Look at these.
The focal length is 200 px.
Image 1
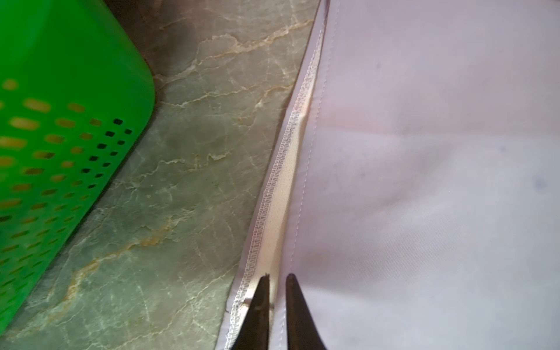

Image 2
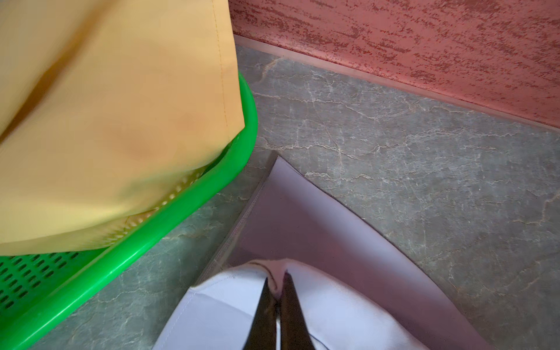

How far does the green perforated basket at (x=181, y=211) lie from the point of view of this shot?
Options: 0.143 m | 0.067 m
0.143 m
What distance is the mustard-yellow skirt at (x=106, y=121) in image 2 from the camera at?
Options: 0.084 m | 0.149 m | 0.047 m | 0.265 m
0.149 m
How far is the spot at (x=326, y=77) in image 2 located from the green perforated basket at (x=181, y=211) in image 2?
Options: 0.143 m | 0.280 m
0.280 m
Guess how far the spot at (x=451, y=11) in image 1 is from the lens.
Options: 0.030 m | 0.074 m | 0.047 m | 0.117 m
0.117 m
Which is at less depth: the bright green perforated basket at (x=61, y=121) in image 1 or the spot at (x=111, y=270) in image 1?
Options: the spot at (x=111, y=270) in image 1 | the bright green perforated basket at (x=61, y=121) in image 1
the bright green perforated basket at (x=61, y=121) in image 1
